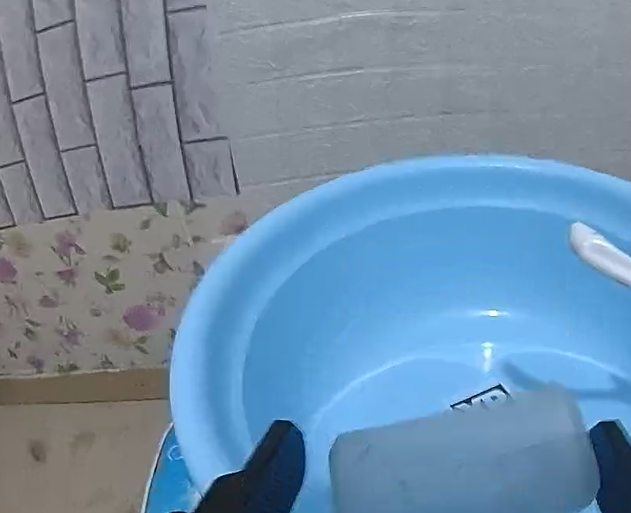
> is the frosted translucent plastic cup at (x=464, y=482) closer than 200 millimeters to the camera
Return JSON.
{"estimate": true}
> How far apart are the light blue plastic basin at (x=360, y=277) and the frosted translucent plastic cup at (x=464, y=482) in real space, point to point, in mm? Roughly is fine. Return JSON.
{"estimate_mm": 169}
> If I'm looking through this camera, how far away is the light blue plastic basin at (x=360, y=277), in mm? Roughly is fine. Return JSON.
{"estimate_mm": 256}
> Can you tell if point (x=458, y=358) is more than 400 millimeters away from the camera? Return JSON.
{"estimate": false}
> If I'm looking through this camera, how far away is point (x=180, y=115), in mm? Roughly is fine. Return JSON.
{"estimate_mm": 638}
